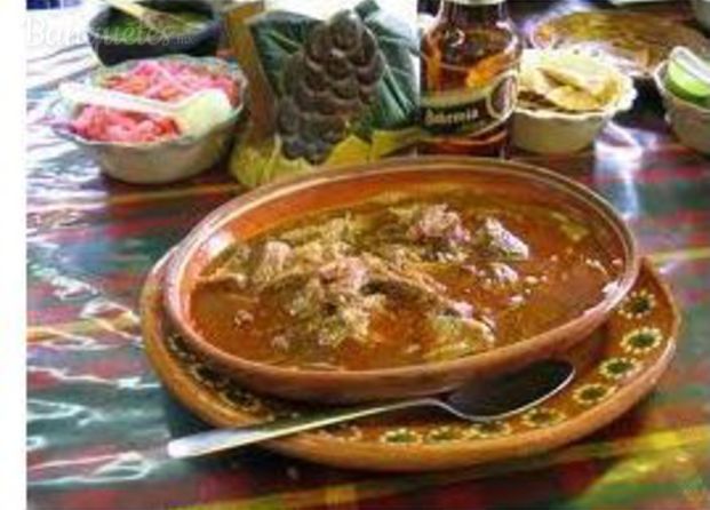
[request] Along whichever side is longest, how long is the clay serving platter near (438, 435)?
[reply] ~9 inches
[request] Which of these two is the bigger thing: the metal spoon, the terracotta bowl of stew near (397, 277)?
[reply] The terracotta bowl of stew
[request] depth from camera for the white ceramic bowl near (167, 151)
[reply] ~34 inches
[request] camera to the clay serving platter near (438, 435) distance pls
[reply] ~26 inches
